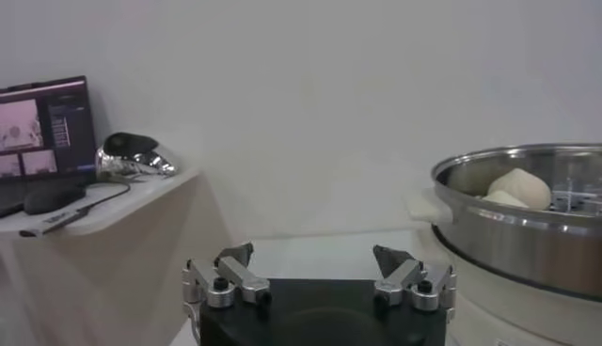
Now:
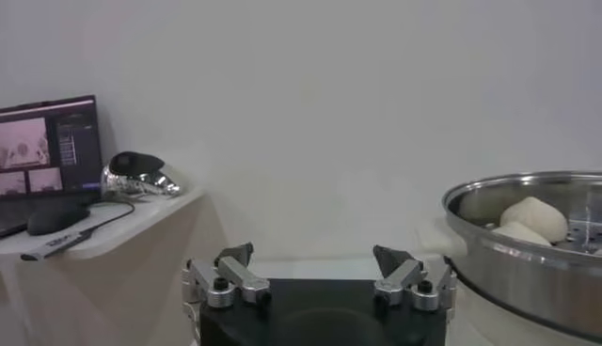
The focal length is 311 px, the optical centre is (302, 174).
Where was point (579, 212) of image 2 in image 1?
[562, 182]
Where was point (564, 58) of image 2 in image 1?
[556, 33]
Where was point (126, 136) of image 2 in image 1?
[119, 117]
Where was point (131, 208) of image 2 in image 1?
[126, 187]
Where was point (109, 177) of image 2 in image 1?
[104, 158]
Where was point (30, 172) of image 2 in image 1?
[24, 155]
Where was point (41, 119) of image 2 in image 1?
[32, 101]
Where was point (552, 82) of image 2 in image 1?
[543, 57]
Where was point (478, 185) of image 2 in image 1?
[466, 159]
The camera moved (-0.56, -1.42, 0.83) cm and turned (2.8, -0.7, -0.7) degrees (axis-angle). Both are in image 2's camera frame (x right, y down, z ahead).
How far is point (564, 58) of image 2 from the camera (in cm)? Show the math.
Same point in image 1: (556, 33)
Lens distortion: small
With the camera's turn undone = (556, 33) rotated by (-2.8, 0.7, 0.7) degrees = (559, 53)
Shift in x = 559 - 564 = -5 px, too small to triangulate
Depth ≈ 60.8 cm
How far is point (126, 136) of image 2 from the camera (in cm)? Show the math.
Same point in image 1: (119, 117)
Lens distortion: small
With the camera's turn undone = (119, 117) rotated by (-2.8, 0.7, 0.7) degrees = (126, 131)
Shift in y = 131 - 136 = -5 px, too small to triangulate
Depth ≈ 77.9 cm
